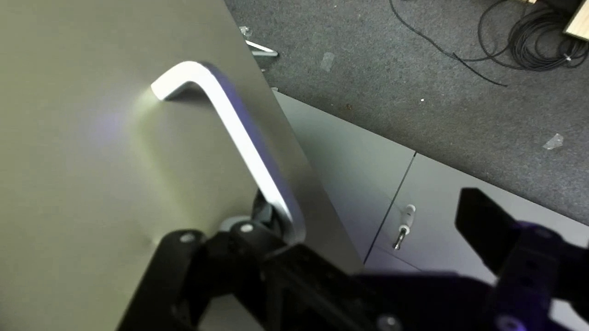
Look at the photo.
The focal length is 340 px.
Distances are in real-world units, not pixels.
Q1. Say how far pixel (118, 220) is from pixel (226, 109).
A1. 6.2 centimetres.

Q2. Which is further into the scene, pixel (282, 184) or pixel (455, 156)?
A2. Pixel (455, 156).

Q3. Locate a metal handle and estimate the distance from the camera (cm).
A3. (240, 134), 14.0 centimetres

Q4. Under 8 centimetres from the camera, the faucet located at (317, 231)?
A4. No faucet in this image.

